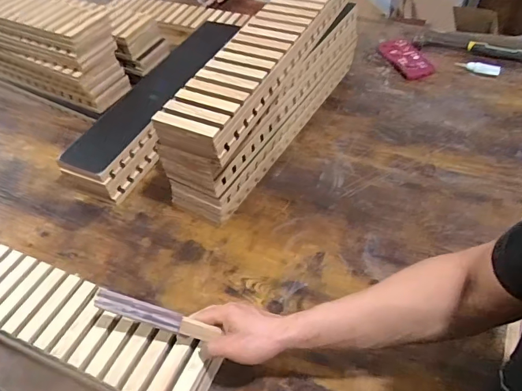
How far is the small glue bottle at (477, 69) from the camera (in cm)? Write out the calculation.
Endpoints: (454, 63), (500, 72)
Physical size ≈ 10.5 cm
Apparent size = √((500 - 454)² + (72 - 63)²) = 47 px
Focal length ≈ 430 px
Depth = focal length × physical size / apparent size = 430 × 10.5 / 47 = 96.1 cm
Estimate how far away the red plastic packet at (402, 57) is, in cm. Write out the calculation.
Endpoints: (388, 40), (425, 77)
Physical size ≈ 13.1 cm
Apparent size = √((425 - 388)² + (77 - 40)²) = 52 px
Depth = focal length × physical size / apparent size = 430 × 13.1 / 52 = 108.3 cm
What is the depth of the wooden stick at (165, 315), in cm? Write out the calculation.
Endpoints: (95, 295), (217, 336)
Physical size ≈ 16.8 cm
Apparent size = √((217 - 95)² + (336 - 295)²) = 129 px
Depth = focal length × physical size / apparent size = 430 × 16.8 / 129 = 56.0 cm
